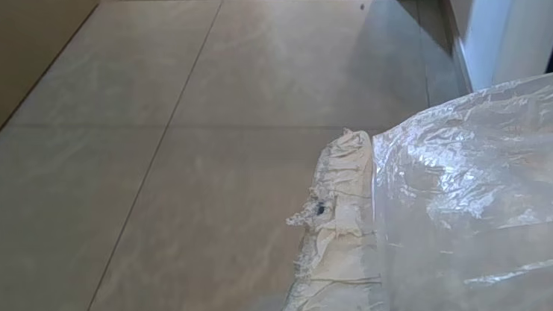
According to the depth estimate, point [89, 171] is 1.09 m from the camera.
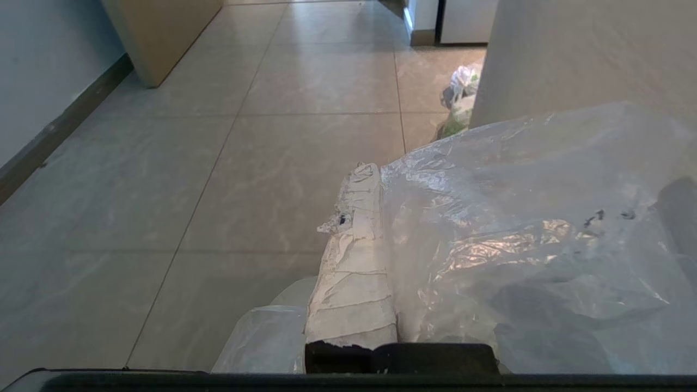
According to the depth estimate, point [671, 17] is 0.20 m from the camera.
